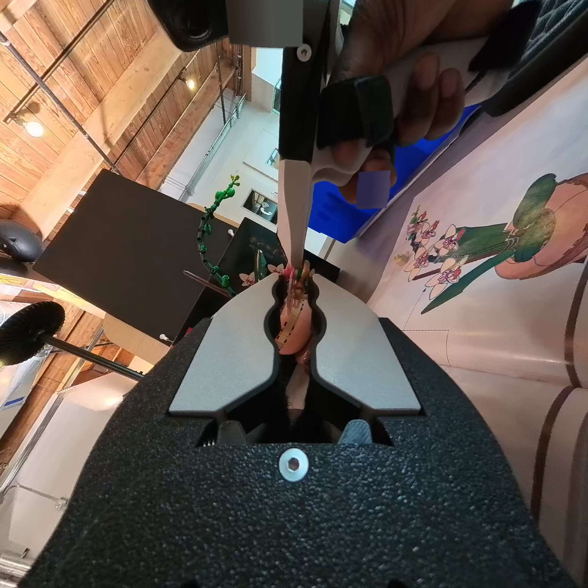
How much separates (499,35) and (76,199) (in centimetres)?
418.9

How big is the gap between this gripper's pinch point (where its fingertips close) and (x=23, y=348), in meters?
2.065

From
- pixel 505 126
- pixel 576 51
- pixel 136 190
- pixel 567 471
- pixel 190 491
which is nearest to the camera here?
pixel 190 491

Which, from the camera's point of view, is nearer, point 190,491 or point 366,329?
point 190,491

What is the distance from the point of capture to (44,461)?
3.959 metres

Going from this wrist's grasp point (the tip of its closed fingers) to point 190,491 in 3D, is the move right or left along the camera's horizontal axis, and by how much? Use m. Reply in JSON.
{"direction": "left", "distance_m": 0.020}

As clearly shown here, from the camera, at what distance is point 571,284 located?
0.093 m

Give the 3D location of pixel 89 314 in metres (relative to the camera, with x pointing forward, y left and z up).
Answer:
(4.208, 3.487, -0.342)

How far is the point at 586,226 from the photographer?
0.100 m

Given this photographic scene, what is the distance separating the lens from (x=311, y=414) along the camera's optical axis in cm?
16.5

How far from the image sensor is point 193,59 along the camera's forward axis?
3.892 m

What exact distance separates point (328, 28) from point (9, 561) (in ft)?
22.444

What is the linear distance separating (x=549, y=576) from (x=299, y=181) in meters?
0.131

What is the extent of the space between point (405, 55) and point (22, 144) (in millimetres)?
3728

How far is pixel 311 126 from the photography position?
0.352ft

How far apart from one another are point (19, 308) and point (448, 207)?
11.268 feet

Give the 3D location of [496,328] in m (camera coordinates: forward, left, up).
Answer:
(0.112, -0.092, -0.016)

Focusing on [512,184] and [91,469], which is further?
[512,184]

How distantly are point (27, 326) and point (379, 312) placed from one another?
1981 millimetres

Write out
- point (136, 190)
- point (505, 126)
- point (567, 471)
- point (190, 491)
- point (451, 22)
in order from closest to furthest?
point (190, 491), point (567, 471), point (451, 22), point (505, 126), point (136, 190)

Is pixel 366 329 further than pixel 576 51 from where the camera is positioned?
No

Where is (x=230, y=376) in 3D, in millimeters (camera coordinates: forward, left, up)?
(73, 19, -24)

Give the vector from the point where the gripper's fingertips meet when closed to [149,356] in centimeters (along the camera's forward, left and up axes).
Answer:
(35.3, 29.1, -13.5)

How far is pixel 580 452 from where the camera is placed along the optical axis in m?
0.071

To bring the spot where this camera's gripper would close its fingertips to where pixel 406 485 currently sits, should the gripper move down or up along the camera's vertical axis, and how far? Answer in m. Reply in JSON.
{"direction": "down", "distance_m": 0.045}

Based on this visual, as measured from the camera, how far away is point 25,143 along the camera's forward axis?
238.7 cm

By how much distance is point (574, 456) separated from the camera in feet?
0.235
